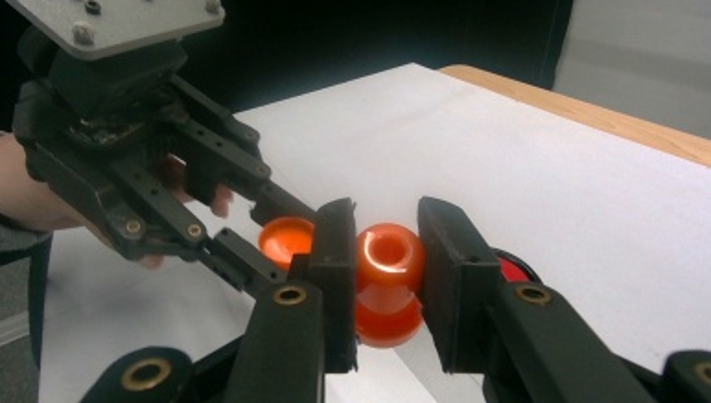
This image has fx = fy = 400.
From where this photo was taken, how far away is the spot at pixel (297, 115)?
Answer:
Around 49.2 centimeters.
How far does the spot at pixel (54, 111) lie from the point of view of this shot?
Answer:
Around 15.4 centimeters.
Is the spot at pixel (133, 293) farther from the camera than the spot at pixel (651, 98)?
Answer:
Nope.
